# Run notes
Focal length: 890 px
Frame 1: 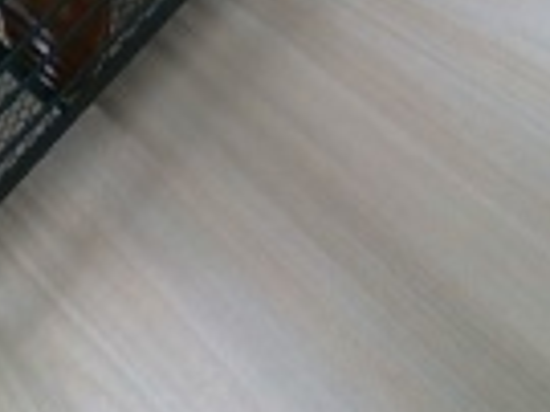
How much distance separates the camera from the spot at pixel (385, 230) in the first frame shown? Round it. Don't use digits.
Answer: ten inches
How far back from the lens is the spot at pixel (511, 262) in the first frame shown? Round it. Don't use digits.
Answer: nine inches
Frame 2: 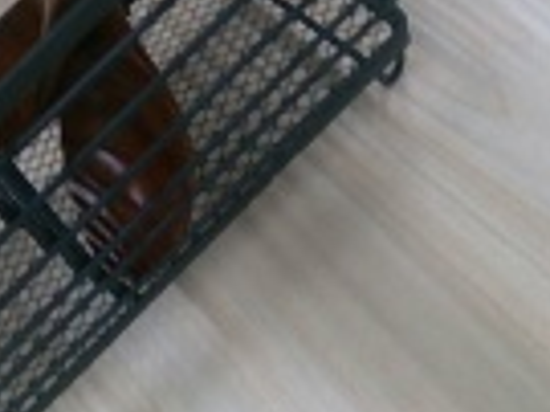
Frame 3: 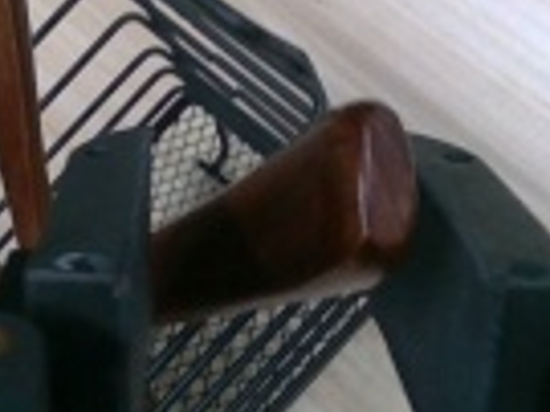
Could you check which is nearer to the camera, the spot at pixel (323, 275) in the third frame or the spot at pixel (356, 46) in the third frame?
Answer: the spot at pixel (323, 275) in the third frame
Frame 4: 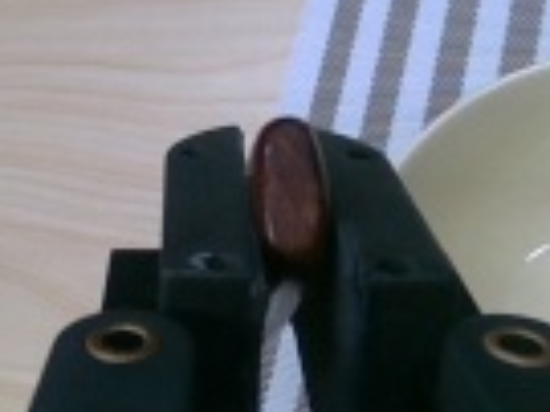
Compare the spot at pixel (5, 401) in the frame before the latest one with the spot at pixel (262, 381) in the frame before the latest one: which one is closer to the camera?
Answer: the spot at pixel (5, 401) in the frame before the latest one
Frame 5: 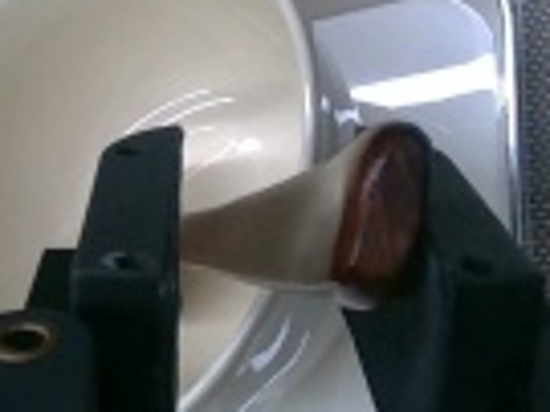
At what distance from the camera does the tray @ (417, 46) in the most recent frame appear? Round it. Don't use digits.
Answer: nine inches
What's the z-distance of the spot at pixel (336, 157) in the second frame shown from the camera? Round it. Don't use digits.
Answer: eleven inches
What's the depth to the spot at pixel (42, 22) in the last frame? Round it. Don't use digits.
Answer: nine inches
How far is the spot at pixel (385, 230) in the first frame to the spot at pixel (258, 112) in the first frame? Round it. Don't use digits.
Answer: two inches
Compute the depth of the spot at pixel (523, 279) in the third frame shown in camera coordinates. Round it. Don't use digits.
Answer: three inches
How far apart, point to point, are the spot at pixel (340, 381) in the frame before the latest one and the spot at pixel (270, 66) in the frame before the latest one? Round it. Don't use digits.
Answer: eleven inches
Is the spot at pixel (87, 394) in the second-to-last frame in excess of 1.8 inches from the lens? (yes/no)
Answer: yes
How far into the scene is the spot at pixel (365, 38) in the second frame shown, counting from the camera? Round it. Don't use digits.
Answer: eleven inches
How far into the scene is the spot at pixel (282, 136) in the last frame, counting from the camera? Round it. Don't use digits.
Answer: nine inches
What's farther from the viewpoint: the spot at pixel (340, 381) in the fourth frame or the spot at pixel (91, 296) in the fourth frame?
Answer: the spot at pixel (91, 296) in the fourth frame
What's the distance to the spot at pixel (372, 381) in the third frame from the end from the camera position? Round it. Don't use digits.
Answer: ten inches
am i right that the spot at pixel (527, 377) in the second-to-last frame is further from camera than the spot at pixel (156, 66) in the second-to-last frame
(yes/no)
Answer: no
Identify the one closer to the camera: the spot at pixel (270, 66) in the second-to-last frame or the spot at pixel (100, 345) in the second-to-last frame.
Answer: the spot at pixel (100, 345) in the second-to-last frame
